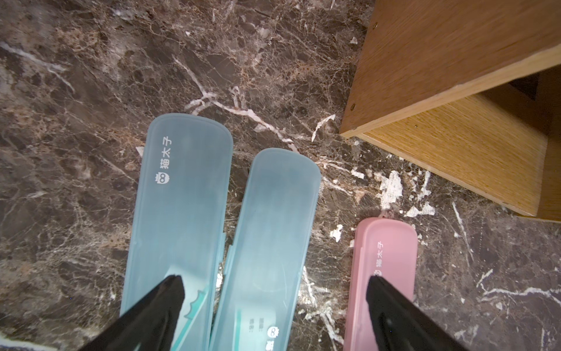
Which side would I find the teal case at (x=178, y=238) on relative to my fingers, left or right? left
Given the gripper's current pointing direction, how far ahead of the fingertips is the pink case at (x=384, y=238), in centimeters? 10.4 cm
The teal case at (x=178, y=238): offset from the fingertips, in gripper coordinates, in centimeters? left: 8.4 cm, down: 3.7 cm, forward: 6.9 cm
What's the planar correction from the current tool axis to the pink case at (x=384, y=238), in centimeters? right: 12.4 cm, down: 7.0 cm
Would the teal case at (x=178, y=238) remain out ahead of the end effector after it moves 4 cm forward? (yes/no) yes
